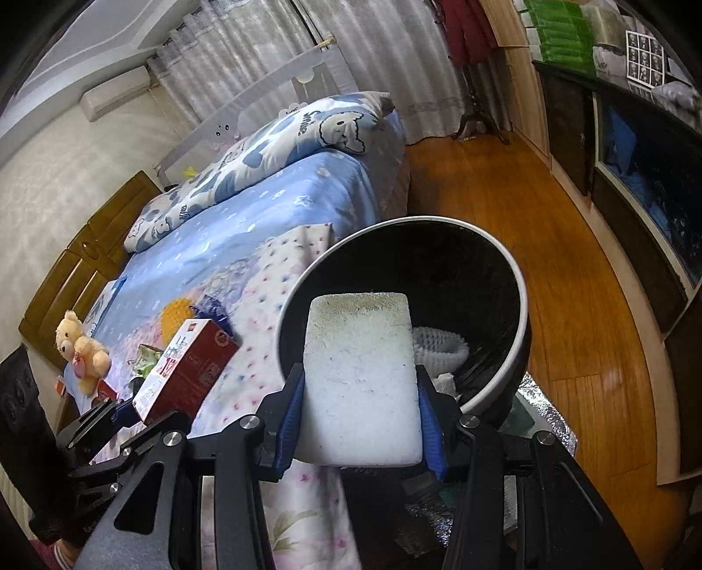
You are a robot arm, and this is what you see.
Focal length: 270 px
Edge to edge, how wide is the white foam block at 362,372? (Unit: centimetres) No need to be exact. Reply in plain English.
The breadth of the white foam block at 362,372 is about 4 centimetres.

Can you tell me which is farther away, the cartoon-print quilt at 272,140 or the bed at 281,193? Reply in plain English.
Out of the cartoon-print quilt at 272,140 and the bed at 281,193, the one further from the camera is the cartoon-print quilt.

